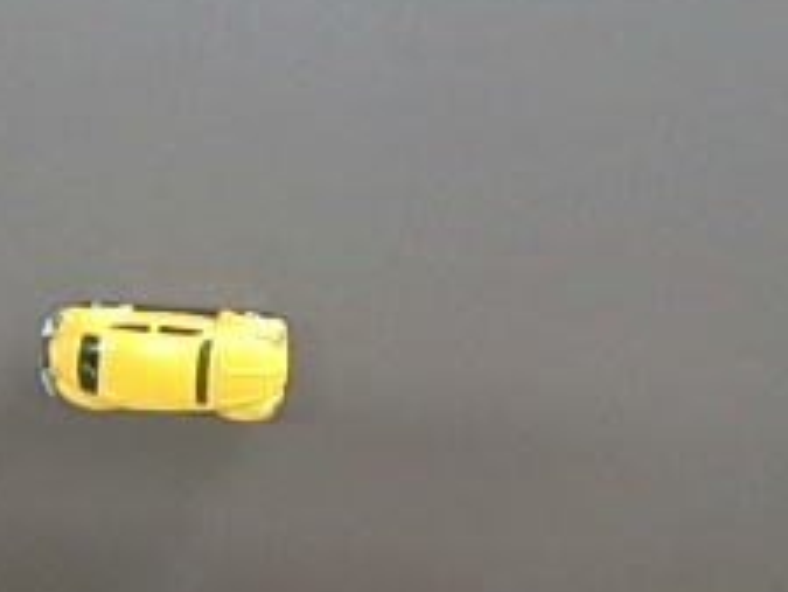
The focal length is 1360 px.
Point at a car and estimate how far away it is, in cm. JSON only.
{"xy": [162, 362], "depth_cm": 58.6}
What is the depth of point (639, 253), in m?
0.614
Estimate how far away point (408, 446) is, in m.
0.629
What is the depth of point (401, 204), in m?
0.610
